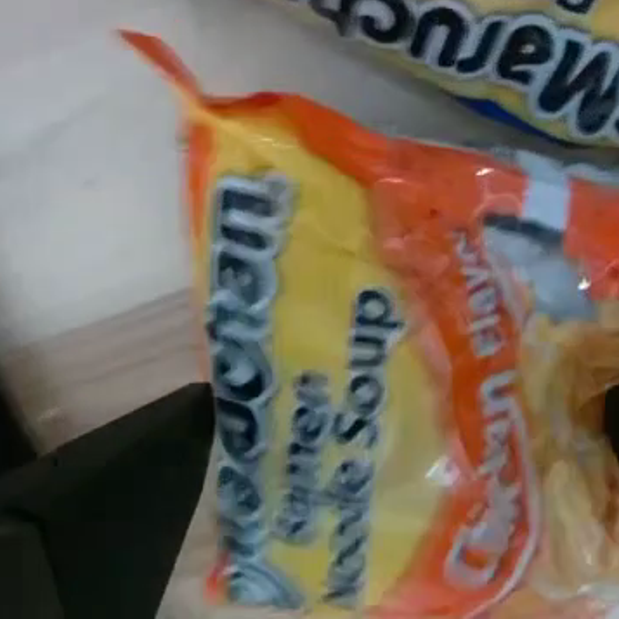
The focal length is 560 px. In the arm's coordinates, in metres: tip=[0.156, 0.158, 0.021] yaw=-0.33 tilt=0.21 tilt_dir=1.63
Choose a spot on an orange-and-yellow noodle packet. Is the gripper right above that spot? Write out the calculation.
Orange-and-yellow noodle packet: at (425, 361)
Spot straight below the gripper: (412, 410)
Gap right in the picture ≈ 0.002 m
Gap up in the picture ≈ 0.012 m
Picture right, in the arm's axes = (cos(yaw), sin(yaw)) = (cos(-0.33), sin(-0.33)) = (0.946, -0.324)
Picture up, in the arm's axes = (-sin(yaw), cos(yaw)) = (0.324, 0.946)
Move = gap right × picture right + gap up × picture up = 0.002 × (0.946, -0.324) + 0.012 × (0.324, 0.946) = (0.006, 0.011) m
New position = tip + move = (0.156, 0.158) + (0.006, 0.011) = (0.162, 0.169) m
Length of the move = √(0.006² + 0.011²) = 0.013 m
Lined up (within 0.02 m)? 0.013 < 0.02, so yes
